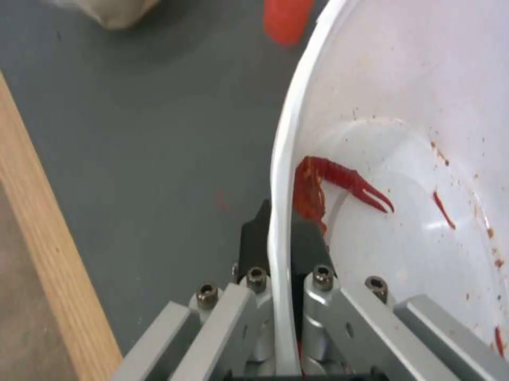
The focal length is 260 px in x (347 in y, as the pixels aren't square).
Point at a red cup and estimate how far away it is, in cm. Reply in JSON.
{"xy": [285, 18], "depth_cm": 30.9}
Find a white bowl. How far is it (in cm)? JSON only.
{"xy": [403, 159], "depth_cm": 18.8}
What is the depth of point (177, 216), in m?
0.250
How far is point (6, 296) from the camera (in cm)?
21.1
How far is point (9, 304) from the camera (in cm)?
21.0
